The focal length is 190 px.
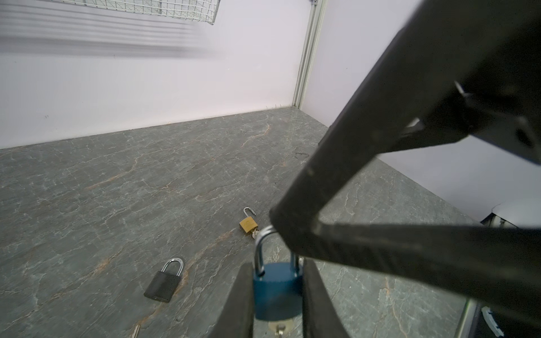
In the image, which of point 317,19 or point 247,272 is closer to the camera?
point 247,272

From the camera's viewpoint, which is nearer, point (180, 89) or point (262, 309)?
point (262, 309)

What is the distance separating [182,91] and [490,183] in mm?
867

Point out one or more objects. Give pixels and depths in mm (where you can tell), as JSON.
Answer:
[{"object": "key", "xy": [281, 326]}, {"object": "blue padlock", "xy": [276, 289], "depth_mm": 74}]

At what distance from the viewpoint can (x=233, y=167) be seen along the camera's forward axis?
1.524 feet

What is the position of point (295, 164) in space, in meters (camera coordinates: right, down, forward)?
(0.057, -0.004, 0.510)

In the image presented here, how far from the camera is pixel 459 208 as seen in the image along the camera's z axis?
0.525 m

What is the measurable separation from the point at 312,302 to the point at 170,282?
25.5 cm

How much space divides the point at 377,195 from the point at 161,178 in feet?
1.634

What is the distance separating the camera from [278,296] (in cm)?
7.3

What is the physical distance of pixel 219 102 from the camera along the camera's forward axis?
2.194 feet

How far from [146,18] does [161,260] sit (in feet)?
1.708

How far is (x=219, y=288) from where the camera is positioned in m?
0.263

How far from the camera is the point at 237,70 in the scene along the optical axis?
2.154 ft

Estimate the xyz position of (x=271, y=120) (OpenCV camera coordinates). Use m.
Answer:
(-0.009, -0.155, 0.693)

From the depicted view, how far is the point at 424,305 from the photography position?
28.8cm

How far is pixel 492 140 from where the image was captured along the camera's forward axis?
0.088 metres

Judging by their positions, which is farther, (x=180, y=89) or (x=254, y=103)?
(x=254, y=103)
